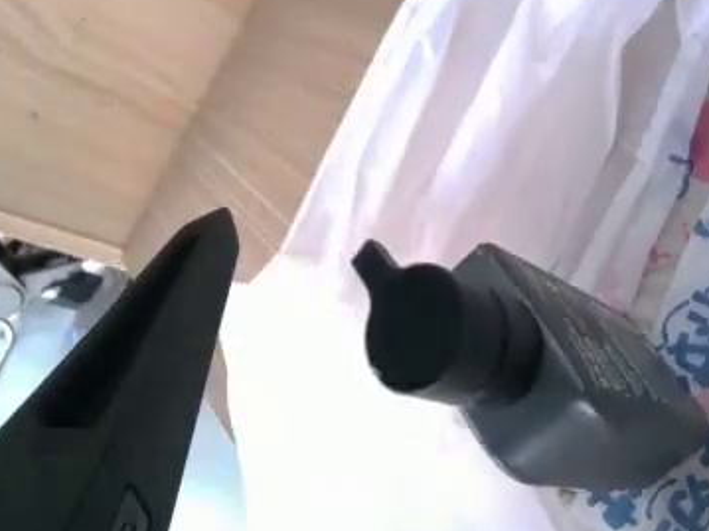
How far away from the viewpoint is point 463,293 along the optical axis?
148mm

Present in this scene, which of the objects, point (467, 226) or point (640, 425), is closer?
point (640, 425)

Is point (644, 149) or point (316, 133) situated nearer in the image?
point (644, 149)

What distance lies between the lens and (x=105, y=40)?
0.51 metres

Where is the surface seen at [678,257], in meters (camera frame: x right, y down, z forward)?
(0.126, -0.003, 0.236)

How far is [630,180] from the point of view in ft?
0.85

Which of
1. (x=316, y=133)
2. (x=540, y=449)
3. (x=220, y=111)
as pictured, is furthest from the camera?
(x=220, y=111)

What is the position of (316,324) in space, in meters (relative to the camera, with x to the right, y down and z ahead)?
(-0.014, 0.024, 0.260)

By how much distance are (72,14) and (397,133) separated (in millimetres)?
349

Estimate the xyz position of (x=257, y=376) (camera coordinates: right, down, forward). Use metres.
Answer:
(-0.034, 0.040, 0.237)

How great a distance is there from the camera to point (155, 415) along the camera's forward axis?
9.5 centimetres

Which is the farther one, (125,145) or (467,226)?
(125,145)

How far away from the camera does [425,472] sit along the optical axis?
0.720 feet

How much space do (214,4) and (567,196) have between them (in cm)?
37.7

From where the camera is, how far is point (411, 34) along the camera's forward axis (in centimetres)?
24.8

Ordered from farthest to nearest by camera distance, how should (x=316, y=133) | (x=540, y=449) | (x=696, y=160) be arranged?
(x=316, y=133), (x=696, y=160), (x=540, y=449)

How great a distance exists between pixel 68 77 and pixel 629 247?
1.442 ft

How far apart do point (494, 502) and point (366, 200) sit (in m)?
0.13

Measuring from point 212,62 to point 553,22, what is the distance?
373mm

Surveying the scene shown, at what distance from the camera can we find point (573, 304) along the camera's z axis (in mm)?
187

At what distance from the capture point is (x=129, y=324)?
3.80 inches

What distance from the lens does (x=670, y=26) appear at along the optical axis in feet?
0.83

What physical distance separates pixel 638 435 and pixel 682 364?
6.8 cm
